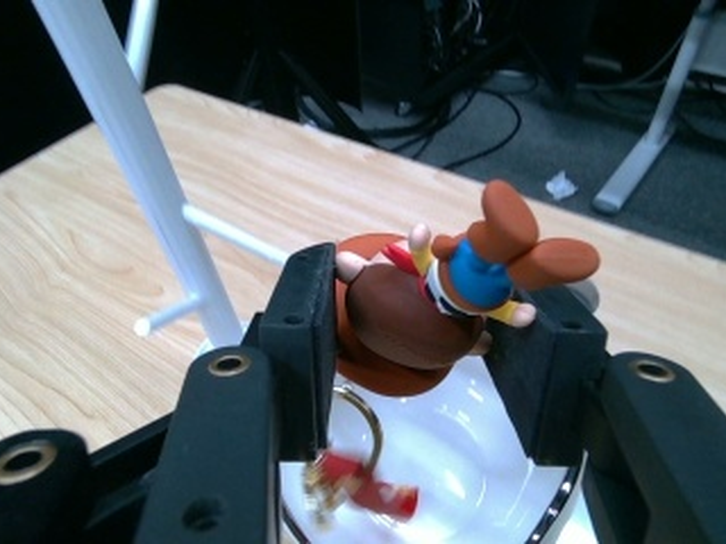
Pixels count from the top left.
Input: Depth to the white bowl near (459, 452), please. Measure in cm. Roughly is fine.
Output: approx. 25 cm
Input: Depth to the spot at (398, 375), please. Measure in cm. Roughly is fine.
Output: approx. 10 cm
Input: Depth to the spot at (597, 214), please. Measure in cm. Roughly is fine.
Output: approx. 129 cm
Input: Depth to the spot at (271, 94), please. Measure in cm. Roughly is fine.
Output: approx. 148 cm
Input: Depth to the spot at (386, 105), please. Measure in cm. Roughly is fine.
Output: approx. 165 cm
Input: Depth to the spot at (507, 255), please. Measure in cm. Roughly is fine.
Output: approx. 7 cm
